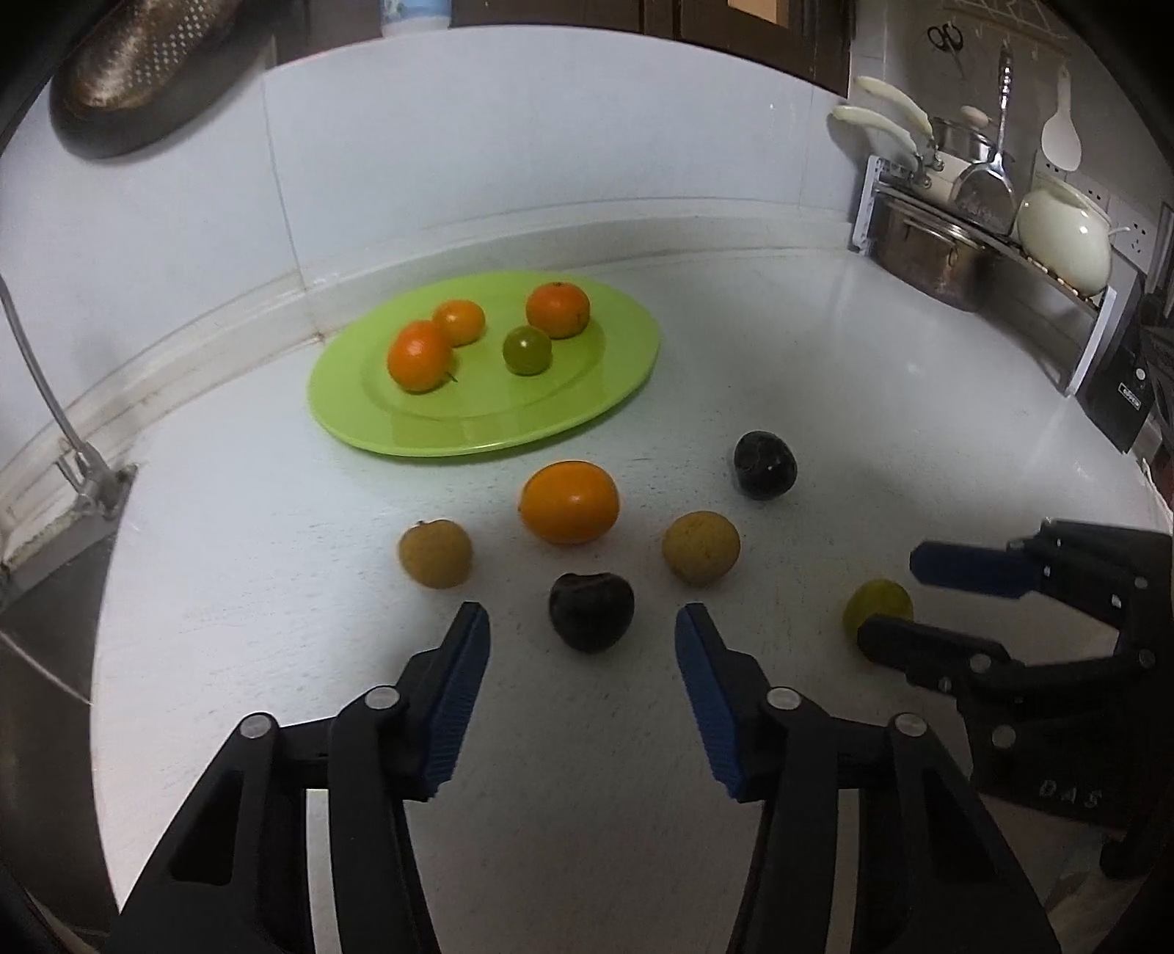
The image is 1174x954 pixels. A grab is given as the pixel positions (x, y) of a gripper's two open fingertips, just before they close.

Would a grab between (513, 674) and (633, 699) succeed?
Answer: No

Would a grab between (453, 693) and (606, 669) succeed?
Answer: No

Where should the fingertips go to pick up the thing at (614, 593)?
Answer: [[519, 622], [661, 624]]

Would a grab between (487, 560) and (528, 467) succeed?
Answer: No

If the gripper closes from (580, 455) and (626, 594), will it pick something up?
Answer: No

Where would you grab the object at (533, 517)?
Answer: [[489, 525], [652, 513]]

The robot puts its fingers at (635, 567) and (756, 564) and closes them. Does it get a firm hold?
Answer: Yes

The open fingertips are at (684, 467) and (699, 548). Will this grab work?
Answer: No

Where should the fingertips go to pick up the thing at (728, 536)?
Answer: [[688, 506], [704, 622]]

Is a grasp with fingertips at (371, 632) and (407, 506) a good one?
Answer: No

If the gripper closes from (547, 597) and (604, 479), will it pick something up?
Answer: No

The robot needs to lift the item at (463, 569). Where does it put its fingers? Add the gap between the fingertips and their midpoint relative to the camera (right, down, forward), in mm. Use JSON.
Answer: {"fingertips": [[433, 508], [458, 638]], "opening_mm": 61, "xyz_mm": [-52, 26, 164]}

